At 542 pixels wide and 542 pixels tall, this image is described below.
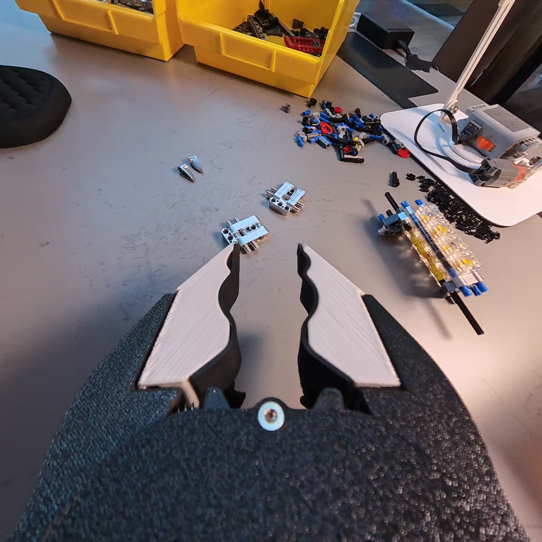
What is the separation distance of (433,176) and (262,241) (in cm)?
24.6

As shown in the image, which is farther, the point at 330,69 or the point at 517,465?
the point at 330,69

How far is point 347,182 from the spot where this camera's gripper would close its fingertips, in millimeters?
169

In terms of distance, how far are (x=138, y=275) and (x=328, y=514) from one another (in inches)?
7.48

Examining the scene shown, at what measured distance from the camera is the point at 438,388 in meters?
0.062

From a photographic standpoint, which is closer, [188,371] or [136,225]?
[188,371]

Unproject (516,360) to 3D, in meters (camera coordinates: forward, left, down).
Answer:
(0.185, -0.200, 0.073)

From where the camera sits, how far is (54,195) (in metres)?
0.210

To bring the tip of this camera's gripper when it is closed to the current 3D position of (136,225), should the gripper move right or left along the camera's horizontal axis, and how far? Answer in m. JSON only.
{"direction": "left", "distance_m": 0.122}

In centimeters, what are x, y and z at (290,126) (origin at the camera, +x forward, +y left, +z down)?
(30.5, -2.6, -19.4)

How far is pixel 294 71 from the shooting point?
0.307 m

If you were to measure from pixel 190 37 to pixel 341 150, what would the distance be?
26.7 centimetres

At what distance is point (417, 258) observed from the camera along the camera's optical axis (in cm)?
22.4

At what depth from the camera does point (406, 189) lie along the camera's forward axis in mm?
270

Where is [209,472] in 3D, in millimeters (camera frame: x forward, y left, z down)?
(43, 12, 38)

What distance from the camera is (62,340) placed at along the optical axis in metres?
0.156

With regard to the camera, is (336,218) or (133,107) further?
(133,107)

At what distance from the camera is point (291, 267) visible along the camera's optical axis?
204mm

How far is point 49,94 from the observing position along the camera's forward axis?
25.0cm

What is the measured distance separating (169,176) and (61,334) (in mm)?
169

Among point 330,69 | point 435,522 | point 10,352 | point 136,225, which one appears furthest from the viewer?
point 330,69

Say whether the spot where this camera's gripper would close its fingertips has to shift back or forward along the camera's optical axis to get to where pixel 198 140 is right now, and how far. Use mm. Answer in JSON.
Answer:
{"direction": "forward", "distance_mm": 117}

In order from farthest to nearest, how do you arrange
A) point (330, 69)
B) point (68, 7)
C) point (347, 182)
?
point (330, 69)
point (68, 7)
point (347, 182)

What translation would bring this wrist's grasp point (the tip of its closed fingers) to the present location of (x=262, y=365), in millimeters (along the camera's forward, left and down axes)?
(10, 6, 82)

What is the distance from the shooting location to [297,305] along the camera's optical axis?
187 mm

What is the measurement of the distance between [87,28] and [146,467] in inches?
20.68

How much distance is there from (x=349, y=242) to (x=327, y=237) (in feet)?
0.076
